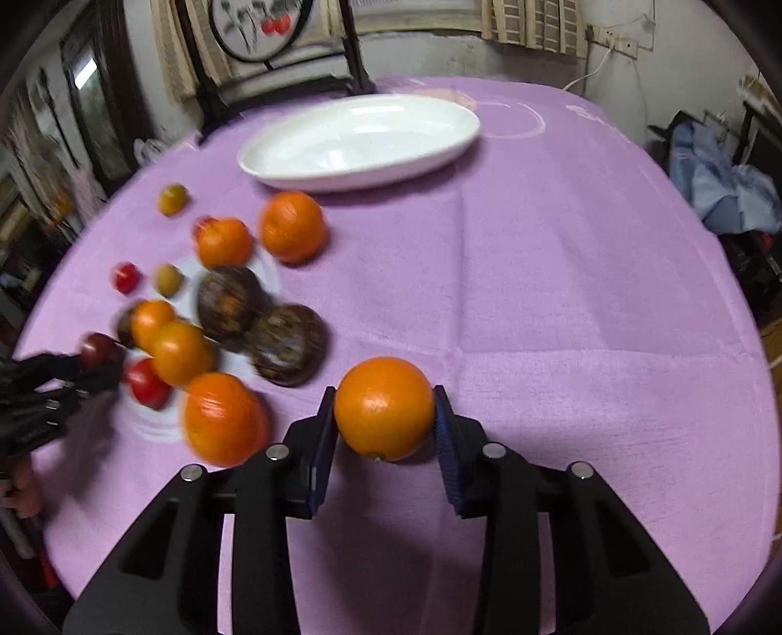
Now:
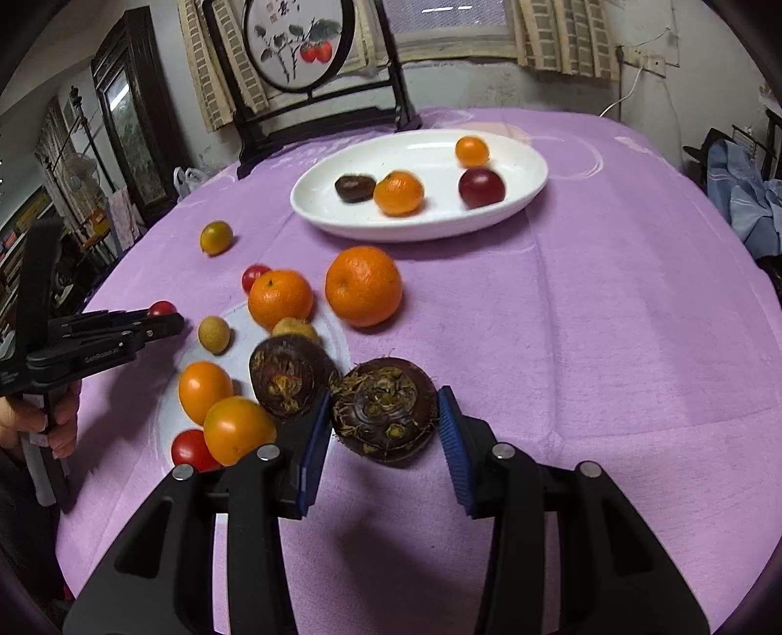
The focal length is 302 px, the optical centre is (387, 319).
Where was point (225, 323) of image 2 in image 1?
[175, 269]
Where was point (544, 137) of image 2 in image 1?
[490, 102]
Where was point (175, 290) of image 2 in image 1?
[133, 253]
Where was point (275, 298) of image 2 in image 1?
[217, 242]
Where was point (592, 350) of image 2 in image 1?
[500, 278]
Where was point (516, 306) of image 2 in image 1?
[430, 241]
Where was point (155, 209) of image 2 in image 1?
[117, 183]
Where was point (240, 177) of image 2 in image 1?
[198, 145]
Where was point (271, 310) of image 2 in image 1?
[213, 252]
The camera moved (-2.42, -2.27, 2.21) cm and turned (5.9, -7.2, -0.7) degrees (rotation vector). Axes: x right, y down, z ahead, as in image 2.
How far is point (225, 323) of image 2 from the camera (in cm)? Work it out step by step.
Match in image 1: (175, 269)
Lens distortion: too large to triangulate
Depth by eye ≈ 19.5 cm
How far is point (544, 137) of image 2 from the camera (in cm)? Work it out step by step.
Match in image 1: (490, 102)
Lens distortion: too large to triangulate
Depth by eye ≈ 32.1 cm
